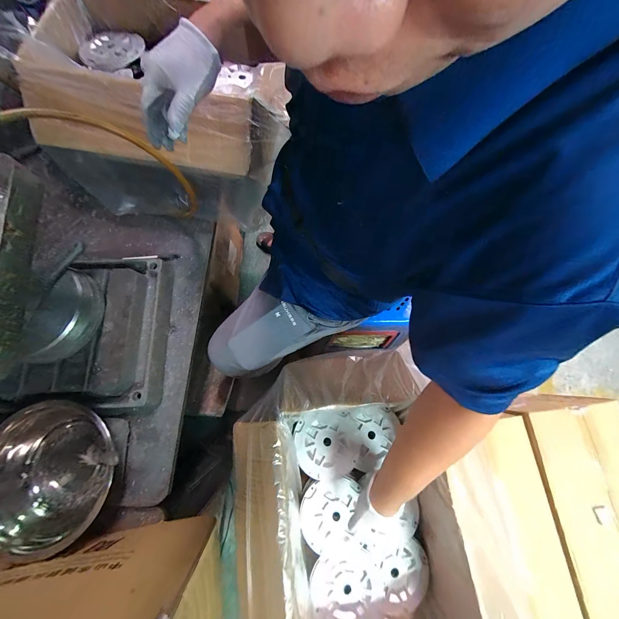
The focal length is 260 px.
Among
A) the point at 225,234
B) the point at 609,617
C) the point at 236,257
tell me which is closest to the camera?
the point at 609,617

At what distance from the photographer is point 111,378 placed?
18.94 inches

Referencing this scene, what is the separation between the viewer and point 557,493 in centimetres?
60.1

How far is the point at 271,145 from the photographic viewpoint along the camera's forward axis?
1.938 feet

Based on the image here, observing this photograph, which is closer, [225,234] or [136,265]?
[136,265]

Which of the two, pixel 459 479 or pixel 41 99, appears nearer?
pixel 459 479

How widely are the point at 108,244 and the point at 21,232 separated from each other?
0.342 metres

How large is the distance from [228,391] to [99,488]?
373 mm

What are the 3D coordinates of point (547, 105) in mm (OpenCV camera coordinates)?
(106, -91, 118)

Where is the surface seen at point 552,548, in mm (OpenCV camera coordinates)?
(526, 516, 571)

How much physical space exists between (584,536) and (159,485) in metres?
0.892

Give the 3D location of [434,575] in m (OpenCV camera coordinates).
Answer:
(0.233, 0.497, 0.493)

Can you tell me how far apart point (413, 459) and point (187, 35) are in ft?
1.979

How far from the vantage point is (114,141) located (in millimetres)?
554

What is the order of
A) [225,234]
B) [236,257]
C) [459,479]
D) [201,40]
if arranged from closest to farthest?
1. [201,40]
2. [459,479]
3. [225,234]
4. [236,257]

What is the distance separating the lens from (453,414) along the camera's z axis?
343mm

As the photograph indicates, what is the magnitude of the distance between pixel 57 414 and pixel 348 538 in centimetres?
59.5

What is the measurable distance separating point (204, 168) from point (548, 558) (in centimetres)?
109.0

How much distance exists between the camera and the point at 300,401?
0.448 meters

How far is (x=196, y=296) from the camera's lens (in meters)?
0.596

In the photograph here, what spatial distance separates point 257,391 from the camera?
1.130 metres

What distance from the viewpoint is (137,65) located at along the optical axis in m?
0.568

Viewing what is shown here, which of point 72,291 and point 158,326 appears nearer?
point 72,291
